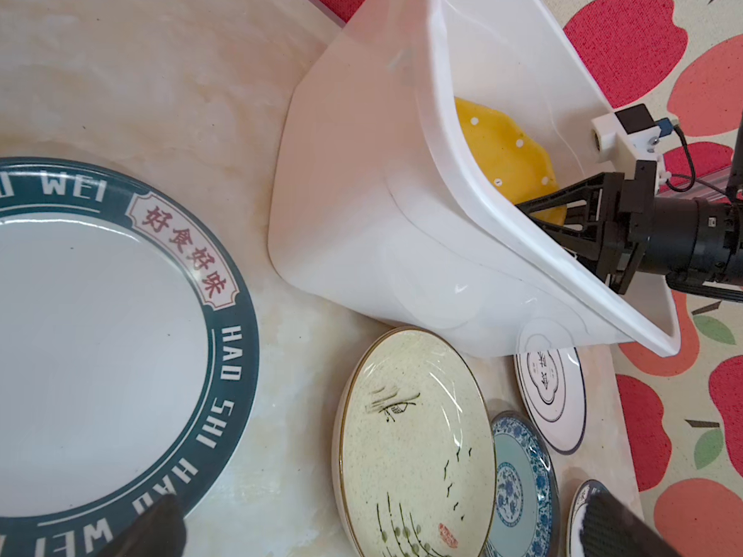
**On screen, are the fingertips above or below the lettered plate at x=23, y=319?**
below

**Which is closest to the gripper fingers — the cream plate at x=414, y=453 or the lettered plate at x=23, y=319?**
lettered plate

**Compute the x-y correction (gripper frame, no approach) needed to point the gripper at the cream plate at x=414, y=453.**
2.2 cm right / 18.8 cm down

